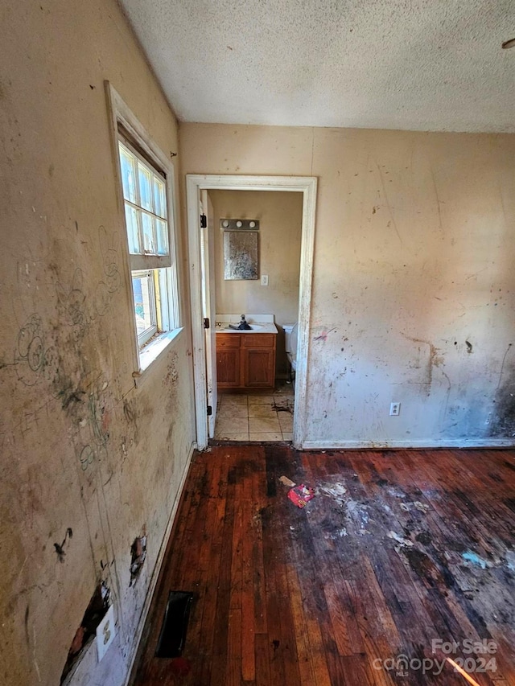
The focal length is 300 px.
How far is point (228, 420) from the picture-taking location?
2949 millimetres

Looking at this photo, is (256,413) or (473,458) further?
(256,413)

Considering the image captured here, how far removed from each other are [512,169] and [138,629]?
337 centimetres

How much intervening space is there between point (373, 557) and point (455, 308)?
1.80 m

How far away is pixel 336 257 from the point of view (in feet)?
7.16

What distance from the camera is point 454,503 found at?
1978 mm

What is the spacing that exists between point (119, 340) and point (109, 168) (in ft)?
1.87

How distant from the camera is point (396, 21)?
3.70ft

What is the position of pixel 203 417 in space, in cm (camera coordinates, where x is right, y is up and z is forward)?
(-43, -60, 244)

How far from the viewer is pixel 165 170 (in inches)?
67.3

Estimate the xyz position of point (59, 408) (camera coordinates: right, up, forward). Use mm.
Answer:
(-472, -158, 725)

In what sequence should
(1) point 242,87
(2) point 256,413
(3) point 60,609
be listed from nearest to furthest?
(3) point 60,609
(1) point 242,87
(2) point 256,413

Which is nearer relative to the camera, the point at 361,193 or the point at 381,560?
the point at 381,560

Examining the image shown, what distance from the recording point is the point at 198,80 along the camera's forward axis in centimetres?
151

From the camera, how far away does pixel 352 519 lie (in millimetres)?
1842

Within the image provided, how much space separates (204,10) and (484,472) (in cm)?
311

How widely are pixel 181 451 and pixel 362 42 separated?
7.65 feet

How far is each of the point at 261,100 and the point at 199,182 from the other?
0.60 metres

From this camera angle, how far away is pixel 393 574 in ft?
4.99

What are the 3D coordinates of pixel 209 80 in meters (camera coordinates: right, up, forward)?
(-0.24, 1.31, 1.51)

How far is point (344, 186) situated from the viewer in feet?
6.79

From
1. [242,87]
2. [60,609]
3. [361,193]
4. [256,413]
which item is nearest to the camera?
[60,609]

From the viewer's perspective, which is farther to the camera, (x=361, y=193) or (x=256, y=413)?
(x=256, y=413)
